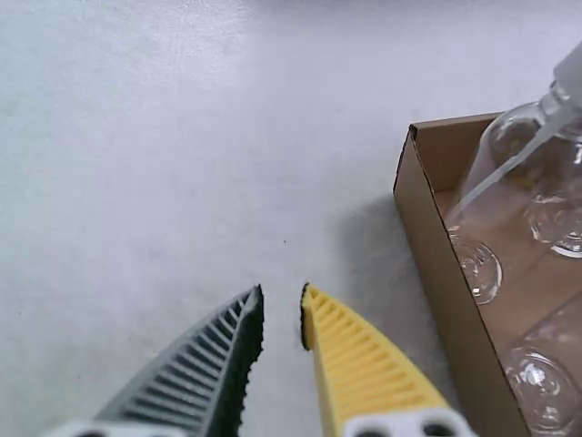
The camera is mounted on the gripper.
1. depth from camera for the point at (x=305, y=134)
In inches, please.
approx. 10.0 in
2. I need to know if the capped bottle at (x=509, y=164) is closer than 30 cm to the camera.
yep
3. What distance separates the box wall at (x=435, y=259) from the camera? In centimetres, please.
approx. 17.8 cm
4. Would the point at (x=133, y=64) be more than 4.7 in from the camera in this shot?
yep
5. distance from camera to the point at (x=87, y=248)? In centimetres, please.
approx. 21.4 cm
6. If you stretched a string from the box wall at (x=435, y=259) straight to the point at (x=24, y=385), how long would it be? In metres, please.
approx. 0.187 m
